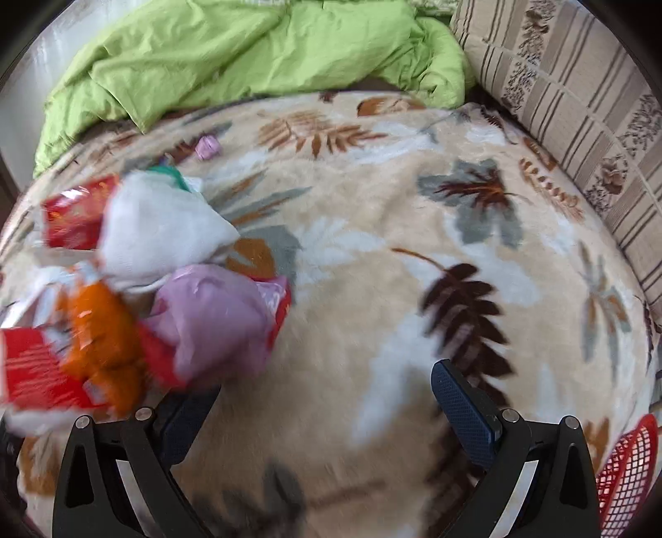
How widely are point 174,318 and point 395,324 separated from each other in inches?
4.25

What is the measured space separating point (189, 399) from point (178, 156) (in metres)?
0.282

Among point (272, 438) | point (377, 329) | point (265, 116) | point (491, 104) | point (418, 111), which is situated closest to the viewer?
point (272, 438)

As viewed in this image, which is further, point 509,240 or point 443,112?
point 443,112

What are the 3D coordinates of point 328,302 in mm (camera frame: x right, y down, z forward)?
(1, 10, 143)

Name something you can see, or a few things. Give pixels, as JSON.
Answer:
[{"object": "red mesh basket", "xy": [624, 468]}]

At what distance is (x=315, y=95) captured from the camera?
0.352 metres

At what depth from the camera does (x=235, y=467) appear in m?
0.091

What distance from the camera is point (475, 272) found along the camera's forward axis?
15.4 centimetres

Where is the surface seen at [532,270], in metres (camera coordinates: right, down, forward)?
(0.167, -0.012, 0.156)

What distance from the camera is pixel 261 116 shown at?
293 mm

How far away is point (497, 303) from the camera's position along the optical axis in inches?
5.51

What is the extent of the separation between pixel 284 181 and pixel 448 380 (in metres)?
0.192

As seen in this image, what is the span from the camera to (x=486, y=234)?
17.5cm

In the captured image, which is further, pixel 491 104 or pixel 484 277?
pixel 491 104

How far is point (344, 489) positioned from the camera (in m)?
0.087

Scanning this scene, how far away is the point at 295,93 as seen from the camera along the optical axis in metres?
0.359

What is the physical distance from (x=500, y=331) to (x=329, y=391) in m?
0.109
